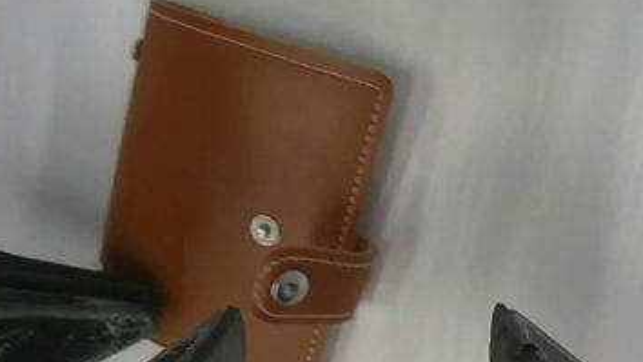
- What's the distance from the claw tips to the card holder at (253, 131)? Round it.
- 7cm
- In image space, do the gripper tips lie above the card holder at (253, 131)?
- no
